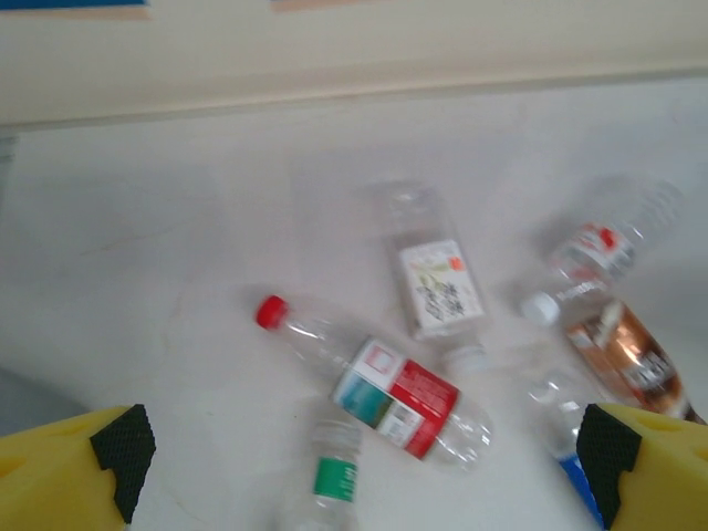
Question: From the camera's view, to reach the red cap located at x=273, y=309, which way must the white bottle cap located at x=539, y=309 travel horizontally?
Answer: Left

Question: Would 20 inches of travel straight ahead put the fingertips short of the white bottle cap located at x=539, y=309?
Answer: No

